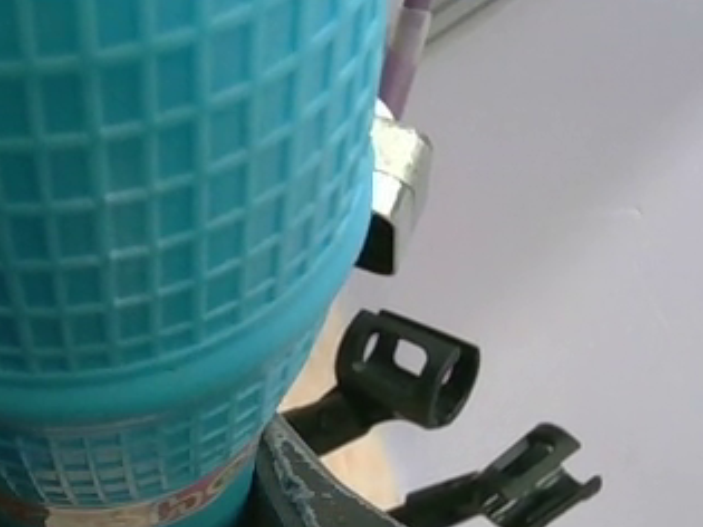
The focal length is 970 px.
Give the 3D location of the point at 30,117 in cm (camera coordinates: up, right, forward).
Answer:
(0.9, -2.0, 5.9)

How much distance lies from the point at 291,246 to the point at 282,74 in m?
0.02

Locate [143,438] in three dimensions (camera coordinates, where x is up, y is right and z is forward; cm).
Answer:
(-1.6, -1.9, 8.5)

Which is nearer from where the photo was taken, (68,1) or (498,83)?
(68,1)

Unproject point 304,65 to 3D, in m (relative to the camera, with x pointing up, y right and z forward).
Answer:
(0.014, -0.003, 0.068)

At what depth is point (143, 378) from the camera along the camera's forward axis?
78 millimetres

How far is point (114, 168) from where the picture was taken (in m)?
0.06

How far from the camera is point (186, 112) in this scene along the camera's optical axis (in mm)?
64

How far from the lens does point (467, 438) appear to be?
844mm

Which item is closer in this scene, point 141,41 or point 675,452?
point 141,41

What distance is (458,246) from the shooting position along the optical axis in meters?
0.90

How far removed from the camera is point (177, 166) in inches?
2.59

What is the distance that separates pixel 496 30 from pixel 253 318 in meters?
0.90

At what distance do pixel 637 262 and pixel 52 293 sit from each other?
2.591ft

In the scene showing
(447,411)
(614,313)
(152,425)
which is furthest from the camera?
(614,313)

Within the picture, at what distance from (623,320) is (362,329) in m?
0.46

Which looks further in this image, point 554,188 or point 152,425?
point 554,188

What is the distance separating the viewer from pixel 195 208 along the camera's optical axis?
0.07 meters

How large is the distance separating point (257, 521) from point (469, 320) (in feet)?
2.50

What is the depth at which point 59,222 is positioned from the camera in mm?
65

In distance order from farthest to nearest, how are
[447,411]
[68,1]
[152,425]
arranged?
[447,411], [152,425], [68,1]

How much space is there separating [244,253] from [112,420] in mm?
19

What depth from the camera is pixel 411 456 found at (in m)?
0.86
